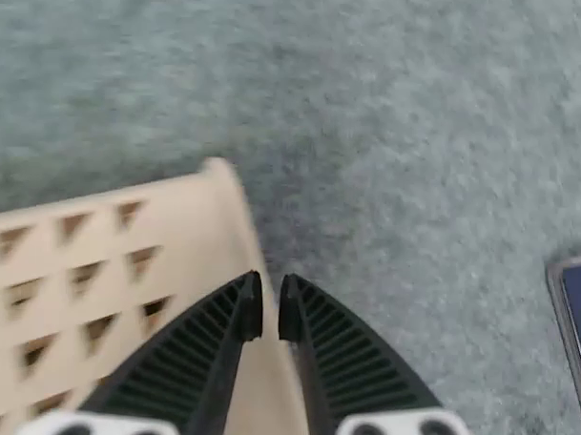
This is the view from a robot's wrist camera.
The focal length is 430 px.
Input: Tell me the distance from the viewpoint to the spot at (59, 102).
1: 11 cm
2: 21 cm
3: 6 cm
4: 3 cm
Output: 2
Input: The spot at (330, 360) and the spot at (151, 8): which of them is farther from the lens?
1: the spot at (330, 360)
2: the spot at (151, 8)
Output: 2
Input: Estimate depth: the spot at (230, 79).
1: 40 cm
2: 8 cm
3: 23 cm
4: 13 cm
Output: 3
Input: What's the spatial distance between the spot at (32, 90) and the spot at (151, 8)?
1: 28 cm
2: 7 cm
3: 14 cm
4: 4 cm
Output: 2
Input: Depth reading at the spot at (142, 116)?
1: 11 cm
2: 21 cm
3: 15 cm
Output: 2
